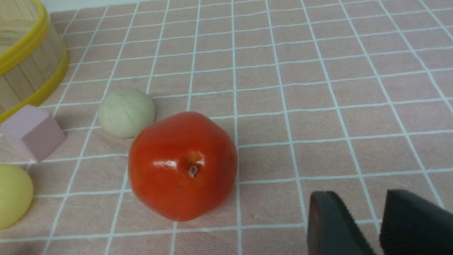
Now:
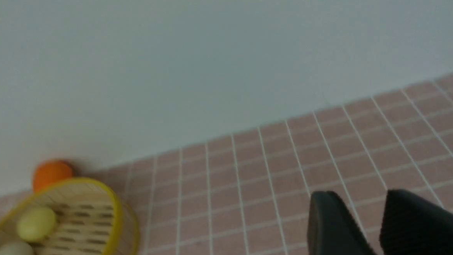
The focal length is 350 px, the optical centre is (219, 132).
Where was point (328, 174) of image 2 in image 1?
[300, 35]
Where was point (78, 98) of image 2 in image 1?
out of view
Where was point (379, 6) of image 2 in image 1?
out of view
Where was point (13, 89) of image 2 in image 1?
out of view
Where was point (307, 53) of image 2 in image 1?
out of view
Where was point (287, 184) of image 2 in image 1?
[251, 39]
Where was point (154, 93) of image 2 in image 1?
out of view
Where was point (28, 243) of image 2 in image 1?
out of view
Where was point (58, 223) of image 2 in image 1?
out of view
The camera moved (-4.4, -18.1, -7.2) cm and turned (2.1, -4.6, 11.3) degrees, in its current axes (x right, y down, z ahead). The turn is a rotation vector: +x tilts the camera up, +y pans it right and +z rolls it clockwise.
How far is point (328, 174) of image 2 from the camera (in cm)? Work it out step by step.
Match in image 1: (300, 35)
Lens distortion: small
Corrected for the turn = (300, 35) rotated by (-2.1, 4.6, -11.3) degrees = (309, 30)
Parallax in y = 30 - 174 = -144 px
Pixels from centre = 30 - 132 = -102 px
Depth = (focal length · move down - pixels from centre · move ahead) / parallax = (350 · (-18.1) - (-102) · (-7.2)) / (-144) = (-6335 - 734.4) / (-144) = -7069.4 / (-144) = 49.1 cm
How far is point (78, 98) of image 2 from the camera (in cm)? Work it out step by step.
Match in image 1: out of view, so can't triangulate
Depth by eye ≈ 53.7 cm
